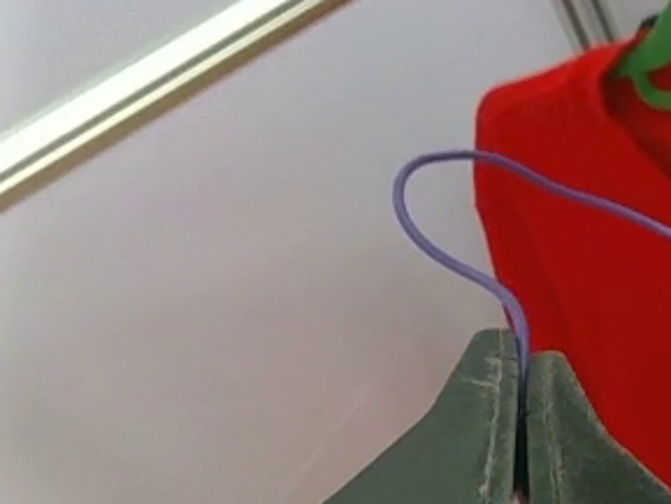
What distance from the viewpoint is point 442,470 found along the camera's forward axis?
9.4 cm

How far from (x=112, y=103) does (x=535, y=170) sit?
25.0cm

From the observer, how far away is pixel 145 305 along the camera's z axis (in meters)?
0.577

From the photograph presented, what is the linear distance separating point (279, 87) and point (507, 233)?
0.566ft

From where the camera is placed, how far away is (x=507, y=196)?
531 mm

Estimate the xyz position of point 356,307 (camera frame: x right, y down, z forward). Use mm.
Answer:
(16, 37, 670)

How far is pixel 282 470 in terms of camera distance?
2.086ft

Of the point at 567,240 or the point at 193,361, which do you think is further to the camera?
the point at 193,361

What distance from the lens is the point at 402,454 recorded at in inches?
3.95

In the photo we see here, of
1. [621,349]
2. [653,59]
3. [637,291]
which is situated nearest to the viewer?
[653,59]

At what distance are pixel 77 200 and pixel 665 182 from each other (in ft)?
0.989

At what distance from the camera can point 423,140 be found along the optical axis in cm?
70.5

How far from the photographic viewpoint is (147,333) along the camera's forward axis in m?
0.578

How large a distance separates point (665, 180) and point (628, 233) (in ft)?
0.159

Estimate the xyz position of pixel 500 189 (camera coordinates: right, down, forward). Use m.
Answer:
(0.089, -0.034, 0.533)

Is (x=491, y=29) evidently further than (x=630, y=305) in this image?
Yes

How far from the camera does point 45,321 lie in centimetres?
54.3
